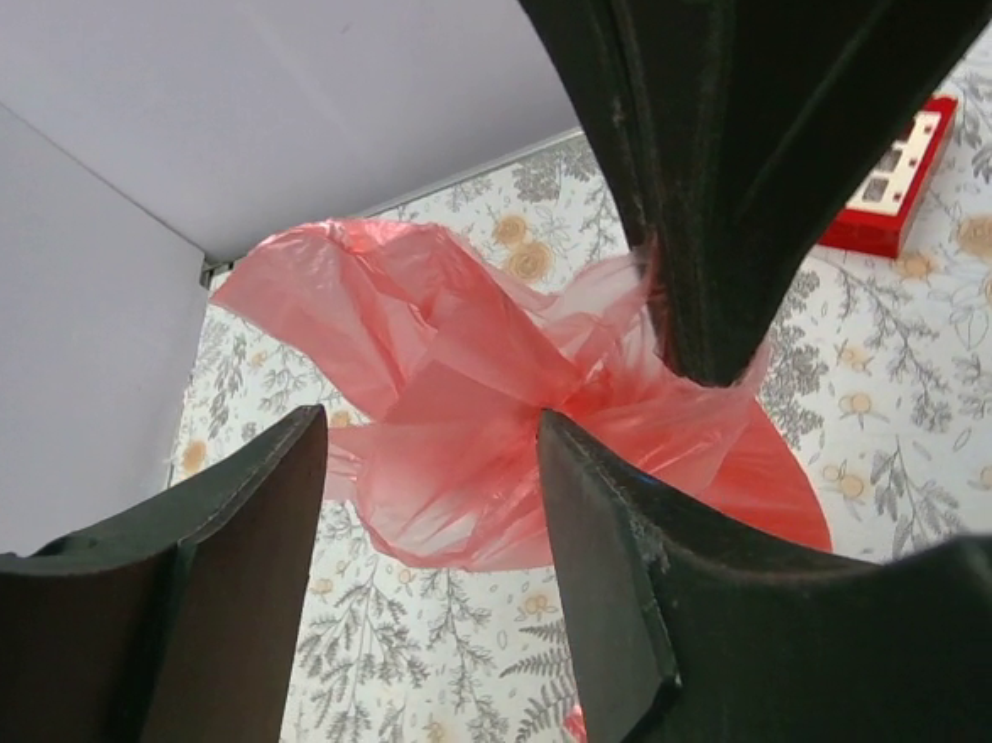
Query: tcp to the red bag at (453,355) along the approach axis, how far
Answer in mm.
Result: Something like 8 mm.
